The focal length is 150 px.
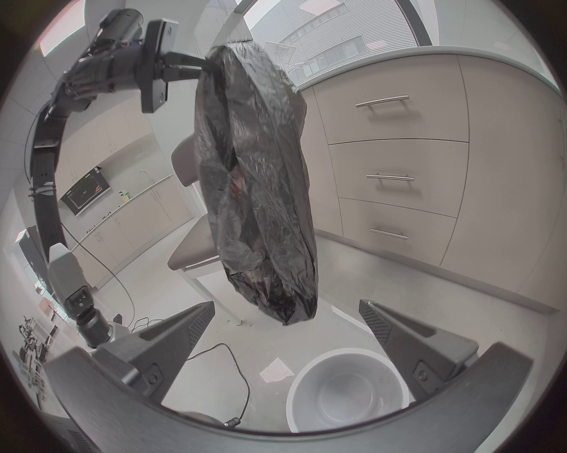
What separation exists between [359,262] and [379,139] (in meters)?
0.57

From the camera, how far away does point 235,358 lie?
19.18 inches

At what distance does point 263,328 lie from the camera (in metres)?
0.58

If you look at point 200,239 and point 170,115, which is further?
point 170,115

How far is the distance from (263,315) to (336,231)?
1.783ft

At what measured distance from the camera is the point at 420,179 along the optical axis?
343mm

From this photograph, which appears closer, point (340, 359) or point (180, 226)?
point (340, 359)

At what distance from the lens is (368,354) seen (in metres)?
0.23

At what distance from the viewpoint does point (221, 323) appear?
2.140ft

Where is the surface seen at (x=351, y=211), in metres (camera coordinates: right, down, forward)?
(0.289, -0.066, 0.618)

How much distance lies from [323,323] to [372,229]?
1.385ft

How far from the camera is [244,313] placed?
0.67 meters

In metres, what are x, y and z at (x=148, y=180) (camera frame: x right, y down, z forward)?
(-2.097, -0.711, 1.829)

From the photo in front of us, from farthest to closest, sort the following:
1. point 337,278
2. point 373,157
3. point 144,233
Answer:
1. point 144,233
2. point 337,278
3. point 373,157

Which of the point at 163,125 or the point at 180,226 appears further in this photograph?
the point at 180,226

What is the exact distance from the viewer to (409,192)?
39.0 cm

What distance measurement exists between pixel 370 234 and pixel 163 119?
1371 millimetres

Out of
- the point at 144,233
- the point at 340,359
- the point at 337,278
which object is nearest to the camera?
the point at 340,359

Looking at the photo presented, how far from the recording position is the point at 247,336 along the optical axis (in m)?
0.57

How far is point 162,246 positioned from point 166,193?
824 mm

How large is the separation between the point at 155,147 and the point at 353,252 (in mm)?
2963

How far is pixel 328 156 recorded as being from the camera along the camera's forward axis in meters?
0.55

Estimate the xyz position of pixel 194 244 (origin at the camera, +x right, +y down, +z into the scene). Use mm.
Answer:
(-267, 55, 418)
